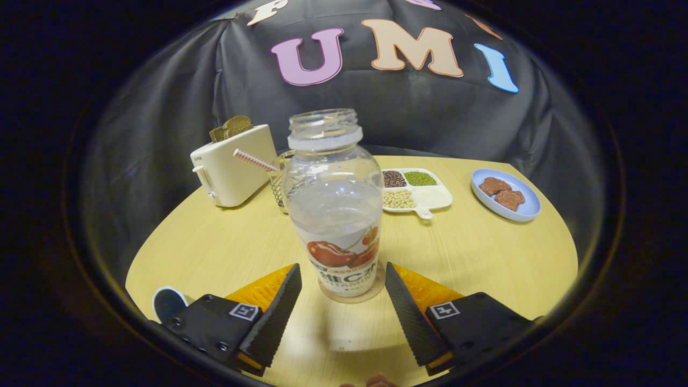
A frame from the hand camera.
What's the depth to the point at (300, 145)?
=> Roughly 83 mm.
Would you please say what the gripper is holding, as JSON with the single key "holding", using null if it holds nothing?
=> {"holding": null}
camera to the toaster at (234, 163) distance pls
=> The toaster at (234, 163) sits about 317 mm away.
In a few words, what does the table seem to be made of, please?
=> Light-coloured wood
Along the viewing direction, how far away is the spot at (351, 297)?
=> It's roughly 160 mm from the lens.
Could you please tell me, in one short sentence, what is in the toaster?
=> Slices of bread are in the toaster.
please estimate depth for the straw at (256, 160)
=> Roughly 234 mm.
